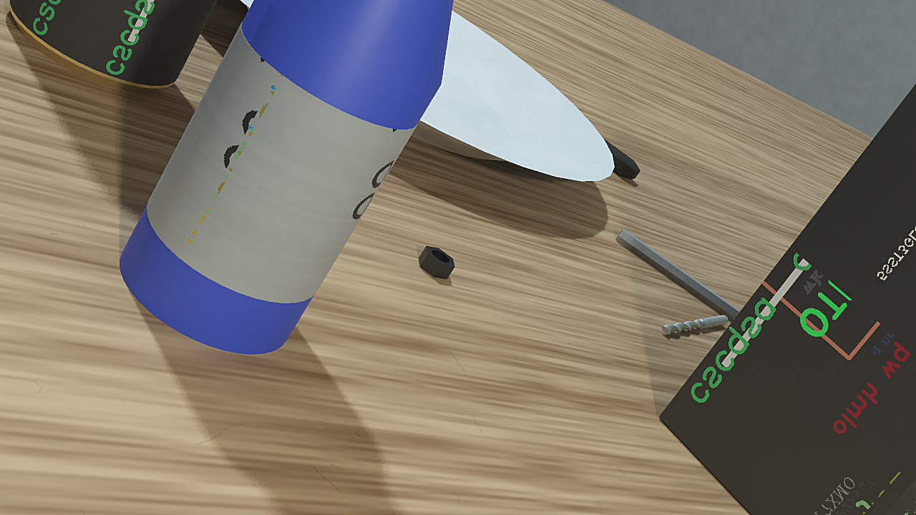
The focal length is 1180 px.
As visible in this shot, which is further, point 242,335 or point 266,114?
point 242,335

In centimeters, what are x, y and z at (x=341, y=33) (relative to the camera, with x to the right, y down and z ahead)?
(-2.3, -4.4, 23.1)

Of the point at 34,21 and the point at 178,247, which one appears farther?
the point at 34,21

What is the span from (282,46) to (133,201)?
0.081 m

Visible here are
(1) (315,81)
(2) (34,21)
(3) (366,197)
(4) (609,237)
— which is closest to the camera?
(1) (315,81)

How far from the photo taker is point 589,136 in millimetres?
546

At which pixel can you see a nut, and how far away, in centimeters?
(436, 262), 35.6 centimeters

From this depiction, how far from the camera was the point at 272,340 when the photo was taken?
10.48 inches

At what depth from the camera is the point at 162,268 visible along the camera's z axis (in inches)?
9.98

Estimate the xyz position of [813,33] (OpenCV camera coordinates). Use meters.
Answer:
(1.201, -0.756, 3.978)

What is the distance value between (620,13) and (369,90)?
975mm

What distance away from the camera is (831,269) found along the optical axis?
0.328 meters

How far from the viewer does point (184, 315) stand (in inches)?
10.01

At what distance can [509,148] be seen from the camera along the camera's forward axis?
50.4cm

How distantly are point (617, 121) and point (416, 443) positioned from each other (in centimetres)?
46.8

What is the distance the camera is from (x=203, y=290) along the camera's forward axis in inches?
9.92

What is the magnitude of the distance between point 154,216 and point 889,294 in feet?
0.633

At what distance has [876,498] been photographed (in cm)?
31.4
